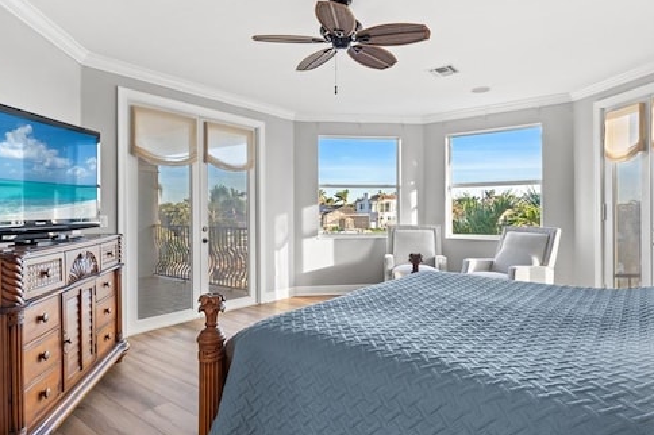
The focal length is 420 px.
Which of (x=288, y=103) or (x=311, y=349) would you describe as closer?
(x=311, y=349)

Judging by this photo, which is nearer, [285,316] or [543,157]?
[285,316]

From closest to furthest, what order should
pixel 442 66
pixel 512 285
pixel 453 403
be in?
pixel 453 403, pixel 512 285, pixel 442 66

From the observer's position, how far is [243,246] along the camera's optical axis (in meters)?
5.18

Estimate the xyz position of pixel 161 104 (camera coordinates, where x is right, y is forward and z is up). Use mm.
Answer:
(-1653, 4232, 1131)

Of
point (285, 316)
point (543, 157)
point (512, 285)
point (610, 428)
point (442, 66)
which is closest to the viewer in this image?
point (610, 428)

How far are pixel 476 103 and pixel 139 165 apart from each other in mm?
3998

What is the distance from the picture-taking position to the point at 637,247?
410 cm

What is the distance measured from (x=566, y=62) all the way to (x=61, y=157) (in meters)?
4.22

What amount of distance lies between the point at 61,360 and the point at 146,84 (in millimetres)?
2722

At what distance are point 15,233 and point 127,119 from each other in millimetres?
1818

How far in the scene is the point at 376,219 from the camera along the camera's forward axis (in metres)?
6.07

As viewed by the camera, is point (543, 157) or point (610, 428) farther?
point (543, 157)

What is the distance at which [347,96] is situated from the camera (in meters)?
4.98

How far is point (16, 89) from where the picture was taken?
9.14 ft

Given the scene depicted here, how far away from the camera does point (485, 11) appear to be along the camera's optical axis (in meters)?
2.82

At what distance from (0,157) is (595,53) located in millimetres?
4413

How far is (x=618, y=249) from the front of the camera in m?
4.33

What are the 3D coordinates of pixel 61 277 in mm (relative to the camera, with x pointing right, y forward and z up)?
(-1457, 2332, -330)

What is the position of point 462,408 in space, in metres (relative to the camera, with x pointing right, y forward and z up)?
(0.35, 1.07, -0.49)

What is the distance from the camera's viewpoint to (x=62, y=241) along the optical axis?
2.51 meters

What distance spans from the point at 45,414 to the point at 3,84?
78.3 inches

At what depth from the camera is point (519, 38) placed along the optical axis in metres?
3.27
